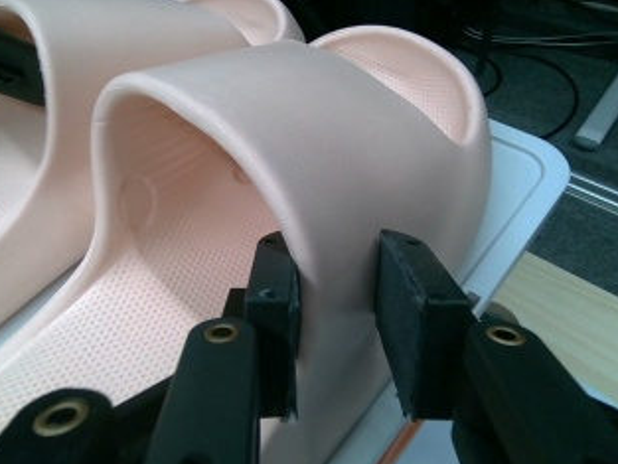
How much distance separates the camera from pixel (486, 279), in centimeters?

Estimated at 14.7cm.

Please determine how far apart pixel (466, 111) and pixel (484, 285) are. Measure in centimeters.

Around 6.2cm, point to point.

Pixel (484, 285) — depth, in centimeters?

It's roughly 14.5cm from the lens.

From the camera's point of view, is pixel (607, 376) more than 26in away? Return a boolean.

False

